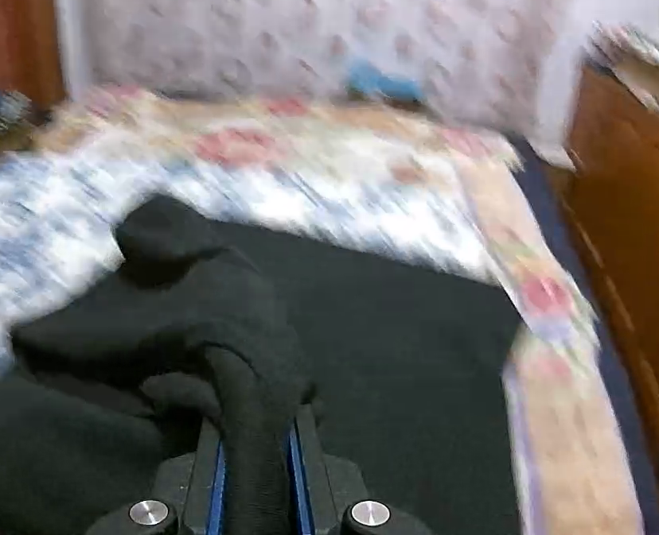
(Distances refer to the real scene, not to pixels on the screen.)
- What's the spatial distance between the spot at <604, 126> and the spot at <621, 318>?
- 0.74 m.
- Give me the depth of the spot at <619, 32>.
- 1.57 m.
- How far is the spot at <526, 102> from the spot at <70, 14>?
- 2.10 m.
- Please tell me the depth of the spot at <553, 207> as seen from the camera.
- 1.20 m.
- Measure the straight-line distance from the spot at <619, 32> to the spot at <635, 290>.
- 0.97 m.
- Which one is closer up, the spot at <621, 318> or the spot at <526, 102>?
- The spot at <621, 318>.
